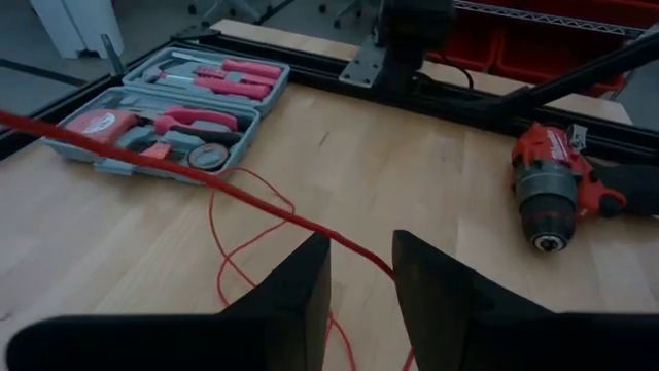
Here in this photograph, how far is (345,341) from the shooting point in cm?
24.6

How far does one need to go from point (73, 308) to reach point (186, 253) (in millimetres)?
86

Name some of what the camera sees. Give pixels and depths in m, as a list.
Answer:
- table (232,259): 0.288 m
- open grey tool case (176,114): 0.395 m
- red drill (551,186): 0.314 m

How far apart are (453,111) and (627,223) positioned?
0.762 ft

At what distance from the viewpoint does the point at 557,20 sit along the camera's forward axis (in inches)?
57.20

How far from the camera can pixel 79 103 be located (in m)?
0.413

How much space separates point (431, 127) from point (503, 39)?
59.05 inches

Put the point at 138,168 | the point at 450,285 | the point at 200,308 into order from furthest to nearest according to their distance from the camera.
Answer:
the point at 138,168 → the point at 200,308 → the point at 450,285

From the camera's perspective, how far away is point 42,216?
0.303 m

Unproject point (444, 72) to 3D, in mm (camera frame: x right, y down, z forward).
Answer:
(188, -193, 555)

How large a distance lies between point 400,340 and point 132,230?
25.0cm

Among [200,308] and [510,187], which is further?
[510,187]

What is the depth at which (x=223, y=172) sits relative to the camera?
334 mm

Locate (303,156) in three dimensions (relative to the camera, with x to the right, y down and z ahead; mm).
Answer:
(-33, -38, 392)

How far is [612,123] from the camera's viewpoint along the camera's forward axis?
1.516ft

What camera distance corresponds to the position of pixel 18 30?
2.327 metres

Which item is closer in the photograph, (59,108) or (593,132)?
(59,108)

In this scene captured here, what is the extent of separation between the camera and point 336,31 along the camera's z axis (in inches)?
111.12
